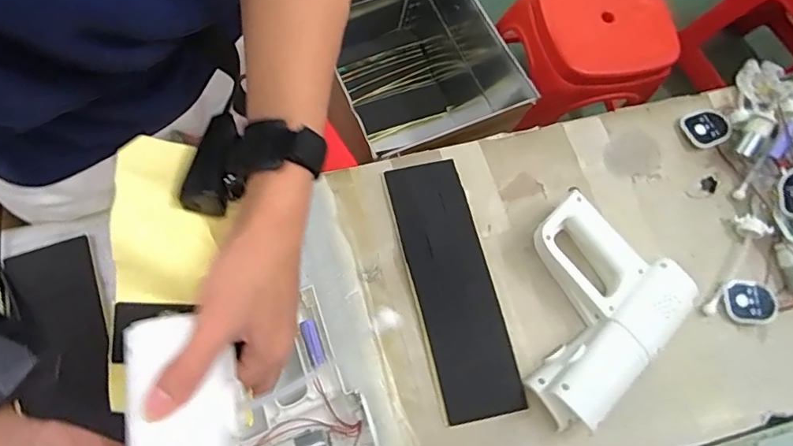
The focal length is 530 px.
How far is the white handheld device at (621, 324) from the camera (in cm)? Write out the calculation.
Edges: (684, 270), (558, 429)
True size ≈ 22.9 cm
Size in the image = √((684 - 558)² + (429 - 270)²) = 203 px
Depth = focal length · true size / size in the image = 530 · 22.9 / 203 = 59.8 cm
